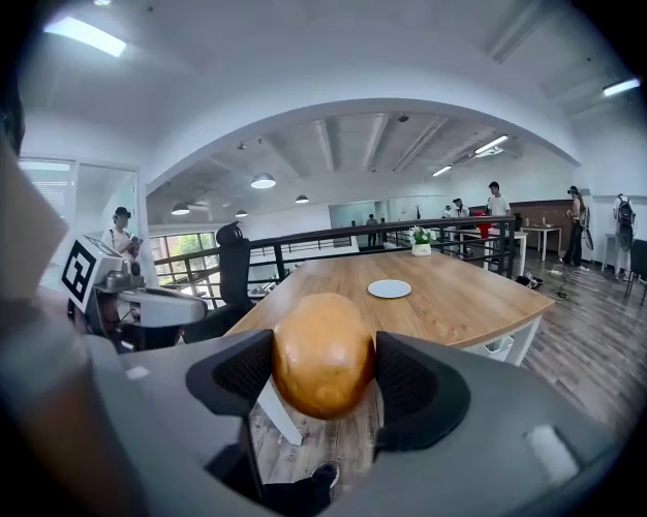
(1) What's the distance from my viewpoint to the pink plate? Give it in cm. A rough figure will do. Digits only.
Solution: pink plate not found
